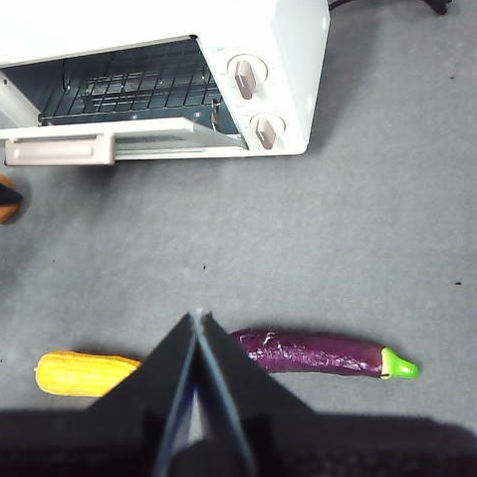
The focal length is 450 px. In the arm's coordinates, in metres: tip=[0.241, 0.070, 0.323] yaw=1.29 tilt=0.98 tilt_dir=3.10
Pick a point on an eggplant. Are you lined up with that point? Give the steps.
Eggplant: pixel (283, 352)
Spot straight below the gripper: (319, 456)
Offset right in the picture ≈ -0.016 m
Offset up in the picture ≈ 0.078 m
Picture right, in the arm's axes = (cos(yaw), sin(yaw)) = (cos(1.29), sin(1.29)) = (0.277, 0.961)
Picture up, in the arm's axes = (-sin(yaw), cos(yaw)) = (-0.961, 0.277)
Move = offset right × picture right + offset up × picture up = -0.016 × (0.277, 0.961) + 0.078 × (-0.961, 0.277) = (-0.079, 0.006) m
Goal = tip + move = (0.241, 0.070) + (-0.079, 0.006) = (0.162, 0.076) m
Length of the move = √((-0.079)² + 0.006²) = 0.079 m
Lined up (within 0.02 m)? 0.079 ≥ 0.02, so no
